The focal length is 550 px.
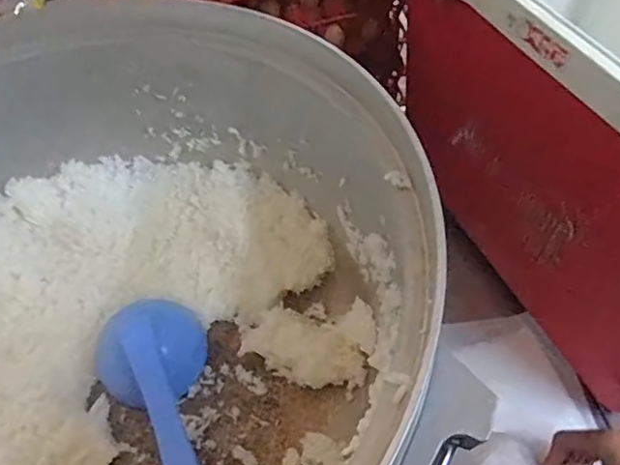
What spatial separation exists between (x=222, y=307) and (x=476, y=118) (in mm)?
331

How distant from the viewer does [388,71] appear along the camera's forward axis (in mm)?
747

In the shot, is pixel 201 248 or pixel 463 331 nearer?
pixel 201 248

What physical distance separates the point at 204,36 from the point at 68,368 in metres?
0.298

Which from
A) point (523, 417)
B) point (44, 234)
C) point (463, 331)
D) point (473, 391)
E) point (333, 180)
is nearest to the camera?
point (473, 391)

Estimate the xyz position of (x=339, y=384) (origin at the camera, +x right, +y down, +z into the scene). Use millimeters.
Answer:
(25, 126, 447)

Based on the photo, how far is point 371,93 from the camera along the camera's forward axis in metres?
0.353

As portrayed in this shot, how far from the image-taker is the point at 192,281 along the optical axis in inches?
20.32

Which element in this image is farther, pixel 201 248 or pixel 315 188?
pixel 201 248

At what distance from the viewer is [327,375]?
0.443 metres

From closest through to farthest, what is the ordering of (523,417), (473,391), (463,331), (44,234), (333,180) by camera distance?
(473,391) → (333,180) → (44,234) → (523,417) → (463,331)

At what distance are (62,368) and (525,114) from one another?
0.464 meters

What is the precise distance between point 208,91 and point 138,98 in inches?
2.68

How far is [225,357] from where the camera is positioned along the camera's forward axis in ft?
1.583

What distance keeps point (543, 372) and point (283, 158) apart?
405mm

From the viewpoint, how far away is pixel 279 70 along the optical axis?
0.412 m

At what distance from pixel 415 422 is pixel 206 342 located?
0.291 m

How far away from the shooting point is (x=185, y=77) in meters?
0.468

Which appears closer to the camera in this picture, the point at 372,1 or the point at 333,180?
the point at 333,180

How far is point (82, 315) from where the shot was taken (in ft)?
1.618

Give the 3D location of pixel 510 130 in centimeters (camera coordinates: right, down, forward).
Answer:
(19.3, -9.8, 53.4)

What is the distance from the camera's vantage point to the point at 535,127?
49.4 cm

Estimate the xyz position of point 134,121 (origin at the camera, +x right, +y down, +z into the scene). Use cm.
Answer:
(-16.0, -10.1, 50.9)
